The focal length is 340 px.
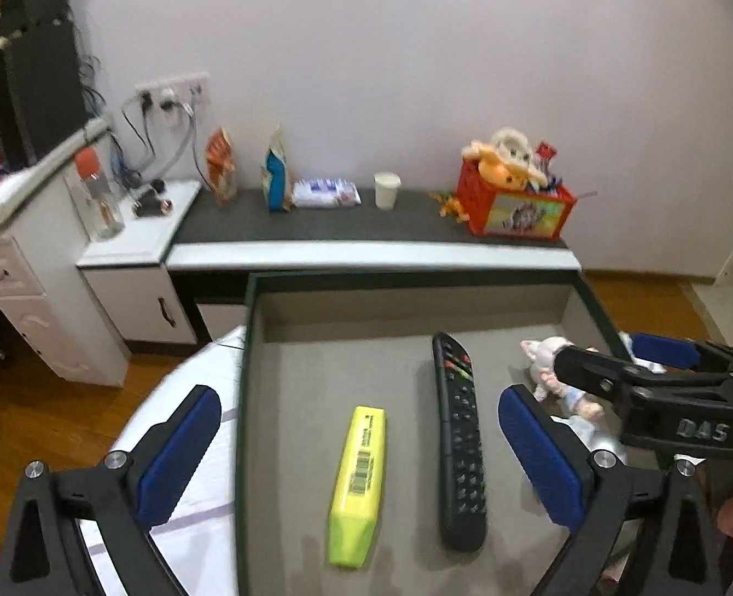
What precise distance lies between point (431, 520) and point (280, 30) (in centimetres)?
101.2

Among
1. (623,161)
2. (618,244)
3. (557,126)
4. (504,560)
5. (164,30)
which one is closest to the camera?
(504,560)

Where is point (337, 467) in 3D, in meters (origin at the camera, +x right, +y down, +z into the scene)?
(-0.018, 0.108, 0.196)

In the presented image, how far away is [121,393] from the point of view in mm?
893

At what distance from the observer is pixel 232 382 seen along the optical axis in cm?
23.2

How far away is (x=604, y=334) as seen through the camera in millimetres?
232

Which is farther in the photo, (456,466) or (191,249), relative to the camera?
(191,249)

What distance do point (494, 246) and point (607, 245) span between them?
933mm

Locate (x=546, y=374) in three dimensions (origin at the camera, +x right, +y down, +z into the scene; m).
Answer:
(0.132, 0.057, 0.219)

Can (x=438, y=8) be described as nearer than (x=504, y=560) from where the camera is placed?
No

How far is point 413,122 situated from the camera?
90.6 cm

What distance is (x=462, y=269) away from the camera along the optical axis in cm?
25.3

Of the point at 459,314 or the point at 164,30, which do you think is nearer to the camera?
the point at 459,314

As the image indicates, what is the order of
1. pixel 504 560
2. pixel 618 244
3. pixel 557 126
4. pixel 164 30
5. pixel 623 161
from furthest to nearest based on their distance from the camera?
1. pixel 618 244
2. pixel 623 161
3. pixel 557 126
4. pixel 164 30
5. pixel 504 560

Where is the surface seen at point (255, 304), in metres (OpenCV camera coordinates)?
(-0.076, 0.005, 0.224)

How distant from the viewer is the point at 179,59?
26.17 inches

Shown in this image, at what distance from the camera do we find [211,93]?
2.508ft

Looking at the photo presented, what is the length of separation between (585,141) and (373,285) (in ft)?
3.930

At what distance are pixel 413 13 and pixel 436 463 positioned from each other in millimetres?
982

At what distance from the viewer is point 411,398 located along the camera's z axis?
0.769 feet

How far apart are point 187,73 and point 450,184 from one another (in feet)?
2.984

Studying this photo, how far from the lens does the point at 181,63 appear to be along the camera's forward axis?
2.218ft

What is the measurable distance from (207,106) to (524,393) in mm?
1042
